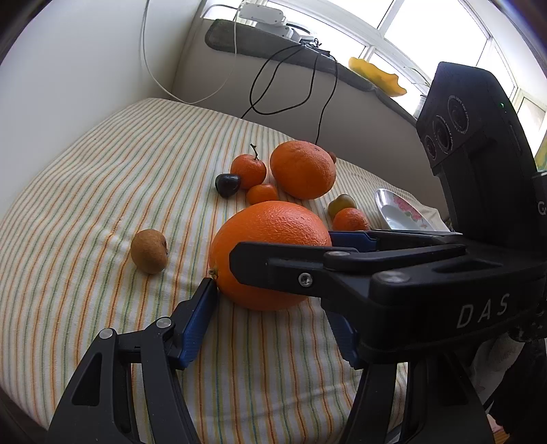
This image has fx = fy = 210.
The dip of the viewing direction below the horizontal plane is 40 degrees.
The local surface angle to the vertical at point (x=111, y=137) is 90 degrees.
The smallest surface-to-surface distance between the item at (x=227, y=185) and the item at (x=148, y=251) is 8 cm.
